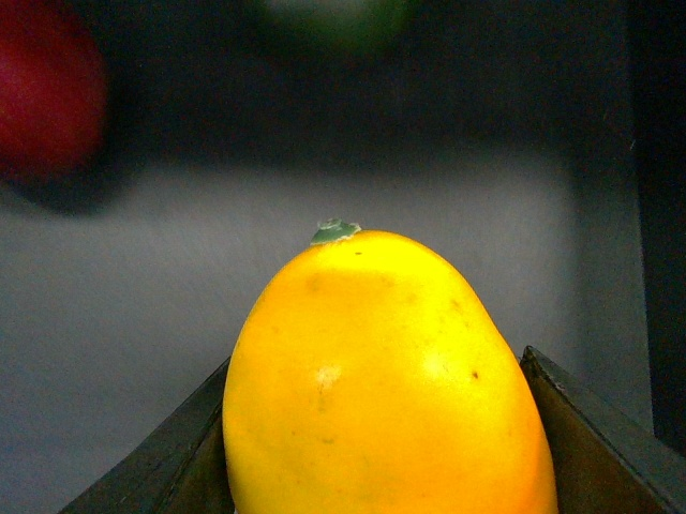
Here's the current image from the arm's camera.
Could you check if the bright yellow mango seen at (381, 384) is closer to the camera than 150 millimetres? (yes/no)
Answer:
yes
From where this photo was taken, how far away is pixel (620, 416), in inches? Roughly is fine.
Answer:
3
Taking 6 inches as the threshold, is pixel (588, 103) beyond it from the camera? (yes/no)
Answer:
yes
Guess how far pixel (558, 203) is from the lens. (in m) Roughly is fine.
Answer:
0.22
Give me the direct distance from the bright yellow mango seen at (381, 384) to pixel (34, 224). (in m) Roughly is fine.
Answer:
0.19
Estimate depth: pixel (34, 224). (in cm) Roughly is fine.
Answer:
19
